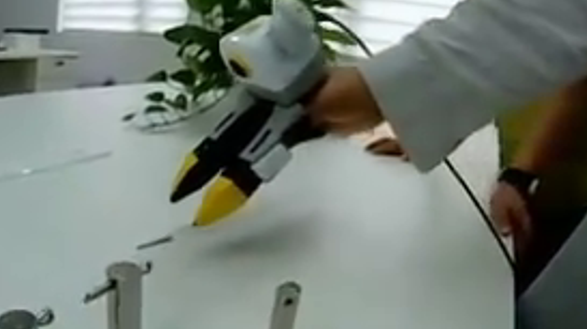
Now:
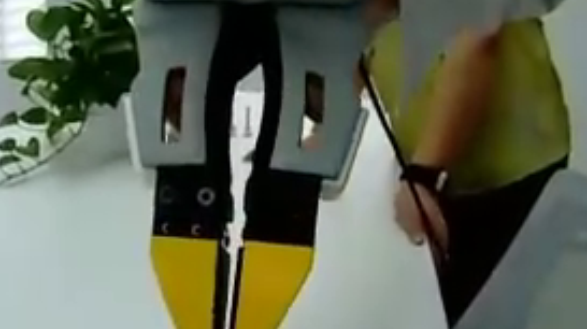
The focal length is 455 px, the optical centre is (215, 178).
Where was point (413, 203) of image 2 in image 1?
[504, 201]
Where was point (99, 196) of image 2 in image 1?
hidden
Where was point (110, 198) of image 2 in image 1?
hidden
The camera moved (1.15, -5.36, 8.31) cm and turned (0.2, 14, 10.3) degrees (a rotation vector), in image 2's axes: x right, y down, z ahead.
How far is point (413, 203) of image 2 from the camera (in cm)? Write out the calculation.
Same point in image 1: (504, 201)
Lens distortion: too large to triangulate
Estimated depth: about 52.7 cm
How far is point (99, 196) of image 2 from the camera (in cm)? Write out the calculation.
Same point in image 1: hidden, so can't triangulate
Estimated depth: about 66.1 cm
